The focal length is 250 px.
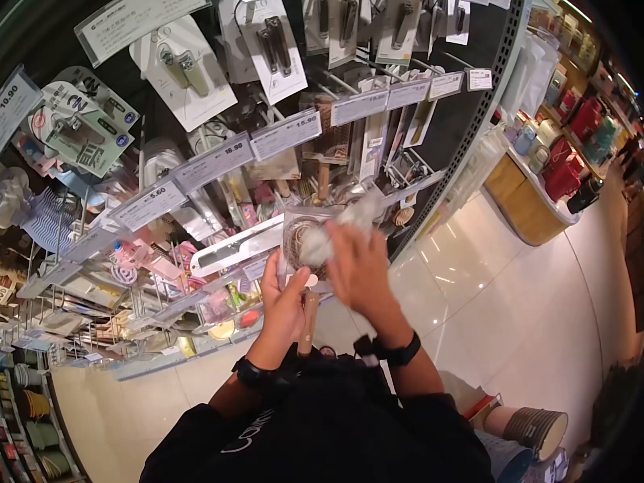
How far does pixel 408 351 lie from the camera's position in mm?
335

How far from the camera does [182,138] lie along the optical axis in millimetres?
378

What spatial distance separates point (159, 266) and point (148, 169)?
222 millimetres

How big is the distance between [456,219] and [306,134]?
2724 millimetres

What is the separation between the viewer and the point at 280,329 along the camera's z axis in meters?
0.325

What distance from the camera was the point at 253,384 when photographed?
1.027ft

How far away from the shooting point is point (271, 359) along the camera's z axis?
0.327 metres

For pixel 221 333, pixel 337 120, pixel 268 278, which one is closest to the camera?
pixel 337 120

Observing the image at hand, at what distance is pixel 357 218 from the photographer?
33.8 centimetres

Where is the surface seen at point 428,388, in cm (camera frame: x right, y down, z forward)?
(18.2, 23.4, 32.5)

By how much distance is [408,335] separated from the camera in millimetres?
341

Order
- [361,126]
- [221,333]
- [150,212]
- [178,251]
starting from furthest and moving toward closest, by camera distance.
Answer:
[221,333]
[178,251]
[361,126]
[150,212]

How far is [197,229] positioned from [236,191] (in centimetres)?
12.4

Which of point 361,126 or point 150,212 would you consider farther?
point 361,126

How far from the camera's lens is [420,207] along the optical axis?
0.888m

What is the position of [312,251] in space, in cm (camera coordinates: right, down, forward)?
(-1.2, 1.2, 32.2)

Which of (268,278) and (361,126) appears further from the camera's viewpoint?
(361,126)

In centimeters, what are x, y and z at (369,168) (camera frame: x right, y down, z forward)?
(11.1, -16.5, 54.2)

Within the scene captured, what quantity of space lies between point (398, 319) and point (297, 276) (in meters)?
0.160

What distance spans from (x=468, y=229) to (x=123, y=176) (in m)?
3.006

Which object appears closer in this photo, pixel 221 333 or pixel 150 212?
pixel 150 212

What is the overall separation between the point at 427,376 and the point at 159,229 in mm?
617

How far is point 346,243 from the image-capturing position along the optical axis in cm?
31.4
